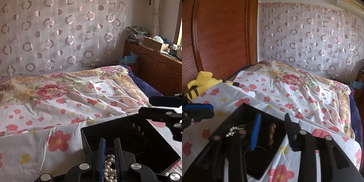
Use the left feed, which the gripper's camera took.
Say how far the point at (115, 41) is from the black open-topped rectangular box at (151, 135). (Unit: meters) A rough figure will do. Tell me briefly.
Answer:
2.0 m
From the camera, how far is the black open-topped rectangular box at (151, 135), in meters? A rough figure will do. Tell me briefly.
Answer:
About 0.2 m.
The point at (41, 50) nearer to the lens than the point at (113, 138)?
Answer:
No
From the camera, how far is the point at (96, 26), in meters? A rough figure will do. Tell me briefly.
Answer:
1.8 m or so.
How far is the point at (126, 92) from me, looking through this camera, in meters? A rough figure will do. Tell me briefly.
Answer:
Estimated at 1.0 m.
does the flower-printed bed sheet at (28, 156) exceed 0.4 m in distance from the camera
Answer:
No
